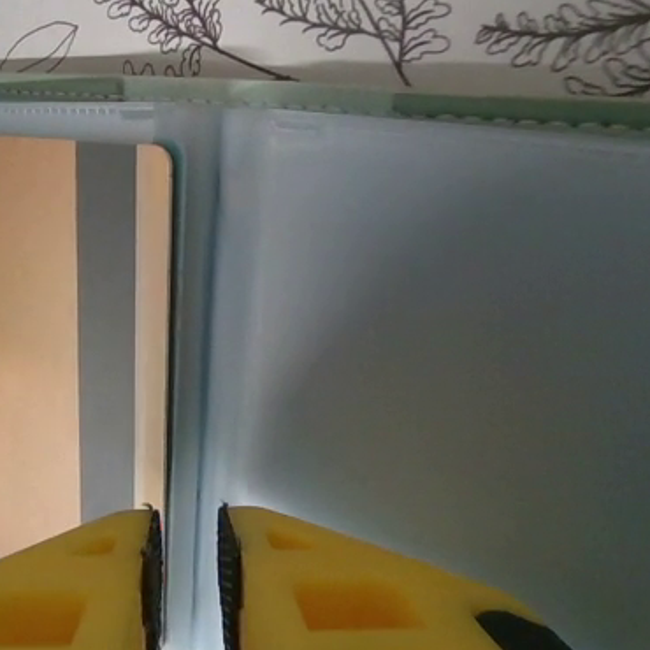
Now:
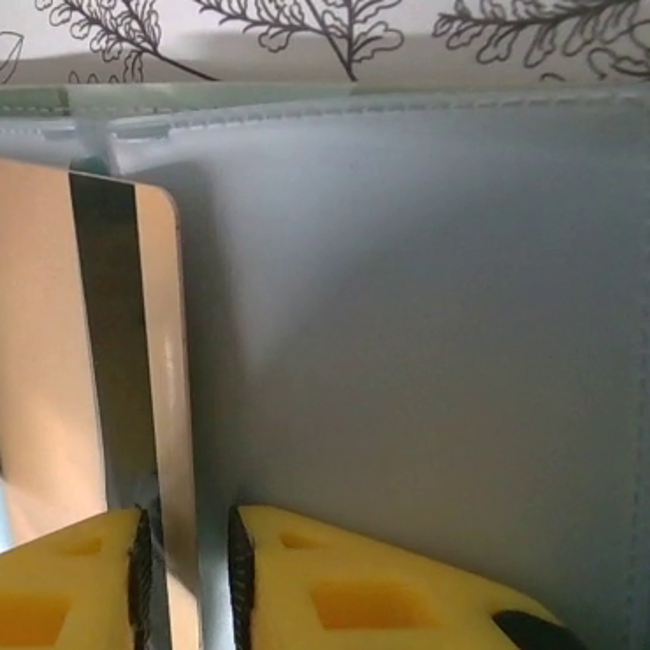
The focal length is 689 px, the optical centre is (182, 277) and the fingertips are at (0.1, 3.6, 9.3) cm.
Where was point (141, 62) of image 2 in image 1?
[199, 55]
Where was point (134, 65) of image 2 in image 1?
[192, 58]
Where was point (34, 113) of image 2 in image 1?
[88, 99]
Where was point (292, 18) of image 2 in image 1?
[350, 22]
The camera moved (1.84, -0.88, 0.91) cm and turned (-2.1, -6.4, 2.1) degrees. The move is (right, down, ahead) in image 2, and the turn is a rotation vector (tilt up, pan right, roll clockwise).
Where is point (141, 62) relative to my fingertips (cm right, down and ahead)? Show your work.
Same point in image 1: (199, 55)
Lens distortion: small
With the camera's turn undone = (199, 55) rotated by (2.1, 6.4, -2.1) degrees = (268, 23)
Parallax in x = 268 − 141 = 127 px
Pixels from centre = 268 − 182 = 86 px
Depth = (focal length × move right − pixels from centre × move ahead) ÷ parallax = (689 × 1.84 − 86 × 0.91) ÷ 127 = (1267.76 − 78.26) ÷ 127 = 1189.5 ÷ 127 = 9.4 cm
Right of the camera = (x − centre x) × depth ÷ focal length = (141 − 182) × 9.4 ÷ 689 = -0.6 cm
Down from the camera = (y − centre y) × depth ÷ focal length = (62 − 277) × 9.4 ÷ 689 = -2.9 cm
From the fingertips = (right, down, depth) − fingertips = (-0.6, -2.9, 9.4) − (0.1, 3.6, 9.3) = (-0.7, -6.5, 0.1) cm
Between the fingers? no
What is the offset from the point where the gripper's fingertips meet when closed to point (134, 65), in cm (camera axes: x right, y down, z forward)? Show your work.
Same point in image 1: (192, 58)
Lens distortion: small
With the camera's turn undone = (192, 58) rotated by (2.1, 6.4, -2.1) degrees = (261, 26)
Parallax in x = 261 − 134 = 127 px
Pixels from centre = 261 − 182 = 79 px
Depth = (focal length × move right − pixels from centre × move ahead) ÷ parallax = (689 × 1.84 − 79 × 0.91) ÷ 127 = (1267.76 − 71.89) ÷ 127 = 1195.87 ÷ 127 = 9.4 cm
Right of the camera = (x − centre x) × depth ÷ focal length = (134 − 182) × 9.4 ÷ 689 = -0.7 cm
Down from the camera = (y − centre y) × depth ÷ focal length = (65 − 277) × 9.4 ÷ 689 = -2.9 cm
From the fingertips = (right, down, depth) − fingertips = (-0.7, -2.9, 9.4) − (0.1, 3.6, 9.3) = (-0.8, -6.5, 0.1) cm
Between the fingers? no
